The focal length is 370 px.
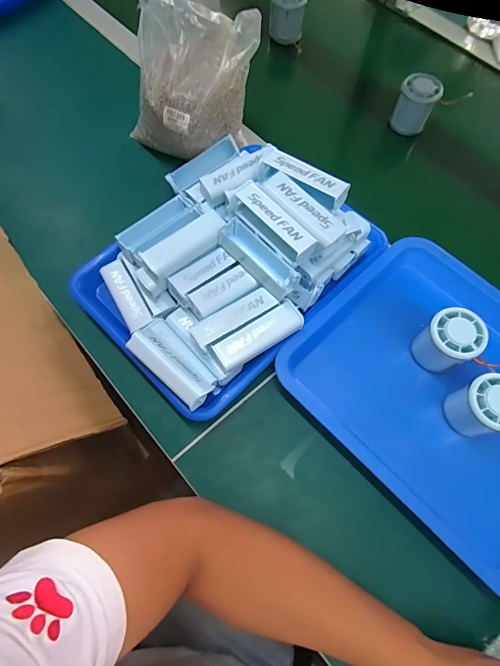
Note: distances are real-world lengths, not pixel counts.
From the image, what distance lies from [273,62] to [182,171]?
37.4cm

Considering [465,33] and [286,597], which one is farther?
[465,33]

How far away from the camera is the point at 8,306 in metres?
0.419

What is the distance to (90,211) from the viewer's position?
60.2 centimetres

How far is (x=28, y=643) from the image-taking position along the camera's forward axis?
0.580 feet

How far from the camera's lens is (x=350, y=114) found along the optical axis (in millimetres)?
894

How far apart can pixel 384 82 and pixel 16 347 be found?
0.879 m

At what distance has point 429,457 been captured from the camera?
42.1 cm

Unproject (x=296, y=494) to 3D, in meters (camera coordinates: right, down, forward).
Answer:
(0.049, 0.171, 0.386)

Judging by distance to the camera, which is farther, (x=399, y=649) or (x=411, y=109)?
(x=411, y=109)

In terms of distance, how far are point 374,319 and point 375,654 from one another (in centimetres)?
33.4

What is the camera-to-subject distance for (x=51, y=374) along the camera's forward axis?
1.285 ft

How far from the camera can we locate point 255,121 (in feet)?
2.563

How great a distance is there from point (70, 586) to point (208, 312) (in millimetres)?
269

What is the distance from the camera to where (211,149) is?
1.640ft

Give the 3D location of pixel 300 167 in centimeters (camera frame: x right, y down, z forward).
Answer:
(5.5, -18.2, 42.6)

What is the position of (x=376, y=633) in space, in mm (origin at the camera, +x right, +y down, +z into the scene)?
(108, 257, 306)

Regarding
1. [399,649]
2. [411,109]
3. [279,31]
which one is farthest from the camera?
[279,31]

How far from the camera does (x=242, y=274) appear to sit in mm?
429

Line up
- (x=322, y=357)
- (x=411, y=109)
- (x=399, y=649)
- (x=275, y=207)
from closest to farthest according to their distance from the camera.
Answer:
(x=399, y=649) < (x=275, y=207) < (x=322, y=357) < (x=411, y=109)

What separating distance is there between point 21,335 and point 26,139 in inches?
16.25

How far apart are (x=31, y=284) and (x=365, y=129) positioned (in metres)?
0.807
